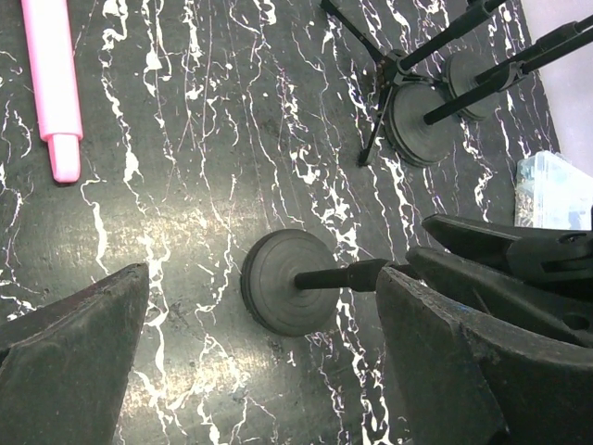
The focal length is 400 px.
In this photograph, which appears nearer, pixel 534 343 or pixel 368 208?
pixel 534 343

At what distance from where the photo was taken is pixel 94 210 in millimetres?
334

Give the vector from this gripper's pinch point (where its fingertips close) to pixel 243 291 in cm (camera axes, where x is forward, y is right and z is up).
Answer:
(24.0, -3.9, -4.8)

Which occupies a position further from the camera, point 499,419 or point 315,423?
point 315,423

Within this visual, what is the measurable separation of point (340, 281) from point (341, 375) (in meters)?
0.15

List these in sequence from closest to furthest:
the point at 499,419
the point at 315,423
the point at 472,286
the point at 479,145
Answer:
the point at 499,419 → the point at 472,286 → the point at 315,423 → the point at 479,145

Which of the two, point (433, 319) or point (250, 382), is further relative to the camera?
point (250, 382)

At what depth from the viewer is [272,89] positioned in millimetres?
449

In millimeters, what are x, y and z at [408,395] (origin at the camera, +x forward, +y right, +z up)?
(119, 33, -51)

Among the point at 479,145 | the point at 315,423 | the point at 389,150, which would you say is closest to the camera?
the point at 315,423

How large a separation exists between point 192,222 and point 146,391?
0.506 feet

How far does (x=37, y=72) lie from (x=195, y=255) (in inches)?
7.90

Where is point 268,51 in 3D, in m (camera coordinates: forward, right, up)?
(0.453, -0.033, 0.194)

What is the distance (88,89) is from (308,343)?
32.5 centimetres

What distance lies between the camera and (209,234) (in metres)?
0.38

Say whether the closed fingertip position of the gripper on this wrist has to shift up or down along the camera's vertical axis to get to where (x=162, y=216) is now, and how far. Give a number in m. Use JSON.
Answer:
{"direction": "up", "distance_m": 0.025}

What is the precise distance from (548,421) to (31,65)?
16.13 inches

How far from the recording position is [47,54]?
0.31m

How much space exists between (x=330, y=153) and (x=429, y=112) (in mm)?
166

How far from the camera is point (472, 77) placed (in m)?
0.60

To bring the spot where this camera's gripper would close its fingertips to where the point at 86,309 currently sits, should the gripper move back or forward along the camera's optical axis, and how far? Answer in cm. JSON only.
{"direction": "back", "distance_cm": 5.3}

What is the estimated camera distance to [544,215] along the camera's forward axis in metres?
0.62

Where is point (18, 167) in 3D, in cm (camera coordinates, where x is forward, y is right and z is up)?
(31.0, -22.8, 4.5)

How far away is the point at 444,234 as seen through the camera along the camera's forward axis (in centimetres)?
24.3

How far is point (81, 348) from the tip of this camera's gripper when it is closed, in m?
0.07

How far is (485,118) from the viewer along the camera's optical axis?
61.8 centimetres

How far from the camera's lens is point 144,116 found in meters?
0.37
